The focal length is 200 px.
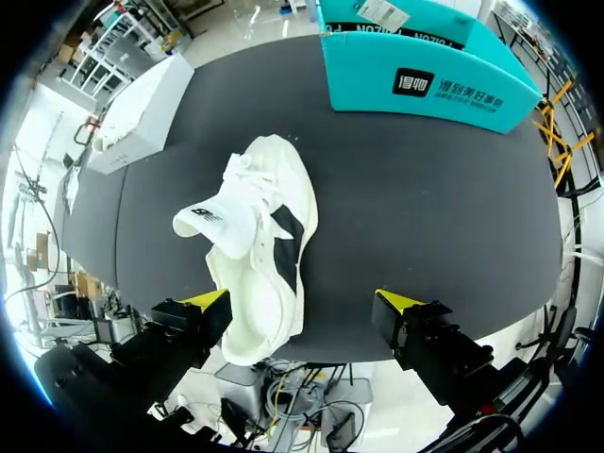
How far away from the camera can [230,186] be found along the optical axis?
0.20m

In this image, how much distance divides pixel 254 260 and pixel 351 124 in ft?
0.84

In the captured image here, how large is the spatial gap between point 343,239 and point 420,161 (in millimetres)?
173

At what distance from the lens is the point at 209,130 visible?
1.132 ft

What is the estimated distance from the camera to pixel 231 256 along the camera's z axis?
14.7 centimetres

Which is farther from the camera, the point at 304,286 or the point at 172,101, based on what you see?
the point at 172,101

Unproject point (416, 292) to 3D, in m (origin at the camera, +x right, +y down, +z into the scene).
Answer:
(0.161, 0.099, 0.240)

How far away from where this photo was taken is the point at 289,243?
0.22 m

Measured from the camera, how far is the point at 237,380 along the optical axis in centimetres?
70.2

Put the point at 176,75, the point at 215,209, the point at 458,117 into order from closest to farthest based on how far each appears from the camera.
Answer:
the point at 215,209, the point at 458,117, the point at 176,75

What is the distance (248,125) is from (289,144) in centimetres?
12.8

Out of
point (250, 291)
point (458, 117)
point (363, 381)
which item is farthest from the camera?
point (363, 381)

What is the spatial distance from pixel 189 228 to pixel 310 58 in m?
0.43

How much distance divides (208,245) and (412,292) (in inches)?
12.90

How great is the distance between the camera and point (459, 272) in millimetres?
229

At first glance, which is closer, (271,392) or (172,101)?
(172,101)

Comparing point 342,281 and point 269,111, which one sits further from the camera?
point 269,111

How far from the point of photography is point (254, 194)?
0.20m

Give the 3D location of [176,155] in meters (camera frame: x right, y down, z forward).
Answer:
(-0.279, -0.148, 0.356)

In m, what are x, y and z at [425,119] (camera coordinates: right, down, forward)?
(0.213, -0.181, 0.269)

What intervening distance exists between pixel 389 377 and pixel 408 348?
1245mm

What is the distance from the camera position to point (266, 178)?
0.720ft

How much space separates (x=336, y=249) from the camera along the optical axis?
0.886ft
